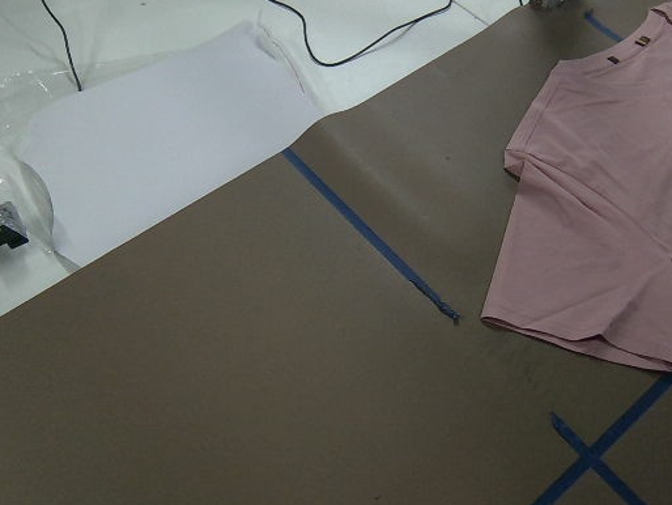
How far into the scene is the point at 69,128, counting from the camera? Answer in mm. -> 794mm
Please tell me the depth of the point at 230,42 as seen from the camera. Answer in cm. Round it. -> 86cm
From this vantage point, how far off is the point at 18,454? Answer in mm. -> 477mm
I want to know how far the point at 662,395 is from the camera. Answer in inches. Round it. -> 19in
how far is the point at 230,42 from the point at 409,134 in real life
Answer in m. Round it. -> 0.36m
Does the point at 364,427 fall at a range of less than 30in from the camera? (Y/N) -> Y
